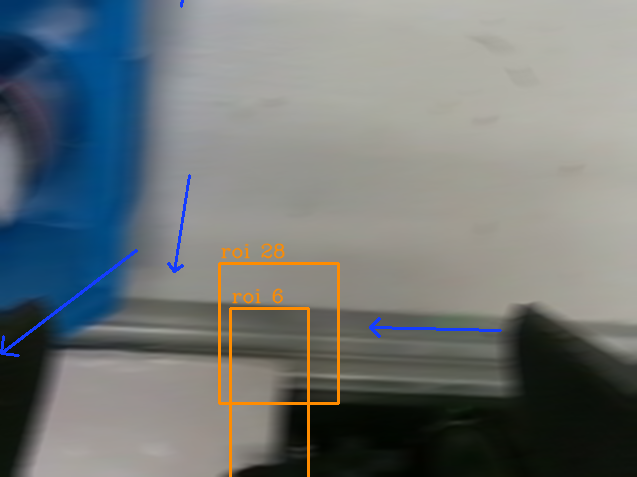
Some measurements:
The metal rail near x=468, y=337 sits 11.1 inches from the gripper's fingertips.
